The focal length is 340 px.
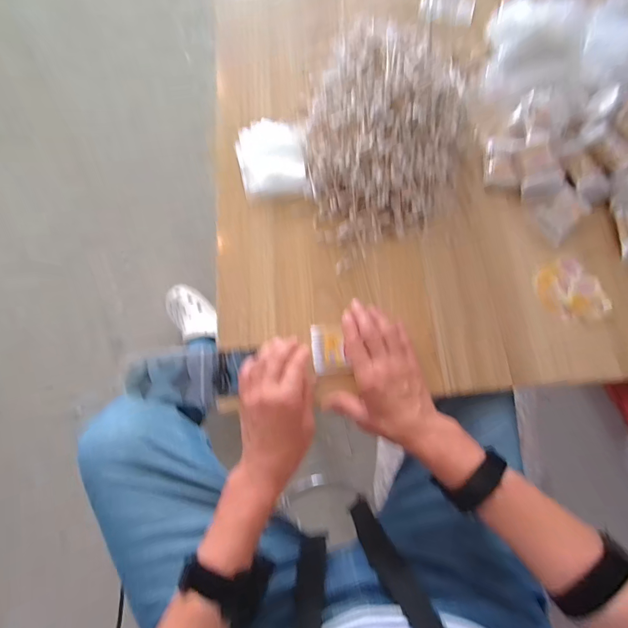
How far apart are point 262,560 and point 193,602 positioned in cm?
9.2

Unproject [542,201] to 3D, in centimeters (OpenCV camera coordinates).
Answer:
(33.6, -16.6, 50.5)

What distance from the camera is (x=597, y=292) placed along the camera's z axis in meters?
0.493

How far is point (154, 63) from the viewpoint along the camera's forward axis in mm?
1205

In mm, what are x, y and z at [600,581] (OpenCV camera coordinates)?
(225, 210, 269)

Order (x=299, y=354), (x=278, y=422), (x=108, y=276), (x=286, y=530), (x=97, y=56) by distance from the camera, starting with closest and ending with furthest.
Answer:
(x=278, y=422) < (x=299, y=354) < (x=286, y=530) < (x=108, y=276) < (x=97, y=56)

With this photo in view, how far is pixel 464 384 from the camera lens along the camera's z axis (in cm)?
44.8

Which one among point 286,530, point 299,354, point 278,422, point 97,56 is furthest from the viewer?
point 97,56

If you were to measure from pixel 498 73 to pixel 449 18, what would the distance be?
6.18 inches

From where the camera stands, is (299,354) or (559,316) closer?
(299,354)

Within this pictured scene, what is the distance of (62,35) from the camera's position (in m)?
1.191

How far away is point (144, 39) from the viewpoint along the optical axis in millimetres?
1220

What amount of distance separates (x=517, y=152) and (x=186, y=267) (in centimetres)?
88.1

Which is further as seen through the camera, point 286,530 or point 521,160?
point 521,160

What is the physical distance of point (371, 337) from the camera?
0.408 m

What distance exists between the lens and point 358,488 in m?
0.875

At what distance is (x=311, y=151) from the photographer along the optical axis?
526mm

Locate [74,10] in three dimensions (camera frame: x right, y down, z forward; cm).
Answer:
(-84.6, -107.3, 121.3)

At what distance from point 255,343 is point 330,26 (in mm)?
587

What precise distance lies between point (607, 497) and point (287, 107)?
1.204 metres

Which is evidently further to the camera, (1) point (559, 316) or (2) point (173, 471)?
(1) point (559, 316)

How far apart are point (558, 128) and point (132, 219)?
0.981 meters

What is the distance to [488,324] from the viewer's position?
47.8 centimetres
